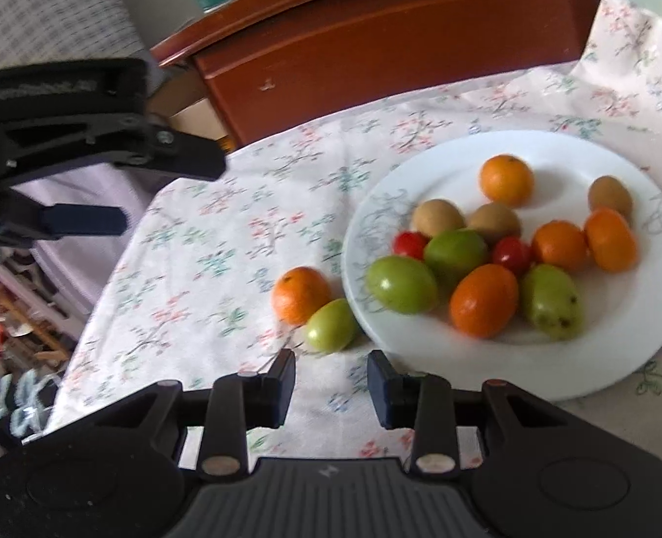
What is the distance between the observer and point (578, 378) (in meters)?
0.118

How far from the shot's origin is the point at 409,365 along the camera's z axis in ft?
0.500

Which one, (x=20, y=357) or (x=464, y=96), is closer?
(x=464, y=96)

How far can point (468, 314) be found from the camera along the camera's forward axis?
146 millimetres

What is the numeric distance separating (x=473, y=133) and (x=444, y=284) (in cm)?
17.0

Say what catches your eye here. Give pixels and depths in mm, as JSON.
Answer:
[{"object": "flowered tablecloth", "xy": [195, 276], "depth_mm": 284}, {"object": "white plate", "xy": [627, 335], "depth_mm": 119}]

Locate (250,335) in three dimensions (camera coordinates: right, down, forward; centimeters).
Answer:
(-4.9, 4.1, 21.9)

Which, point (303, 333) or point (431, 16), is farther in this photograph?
point (431, 16)

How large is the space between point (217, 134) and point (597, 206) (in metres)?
0.509

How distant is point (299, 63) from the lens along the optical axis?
1.053 ft

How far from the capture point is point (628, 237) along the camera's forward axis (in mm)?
129

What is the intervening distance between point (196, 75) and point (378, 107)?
199 mm

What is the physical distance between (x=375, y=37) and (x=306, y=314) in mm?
269

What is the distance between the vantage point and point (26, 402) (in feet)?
1.599

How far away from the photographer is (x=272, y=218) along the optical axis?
0.979 ft

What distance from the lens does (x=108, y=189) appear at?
1.612 feet

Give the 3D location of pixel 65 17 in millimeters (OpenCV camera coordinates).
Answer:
(-412, -394, 351)

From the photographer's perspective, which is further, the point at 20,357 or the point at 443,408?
the point at 20,357
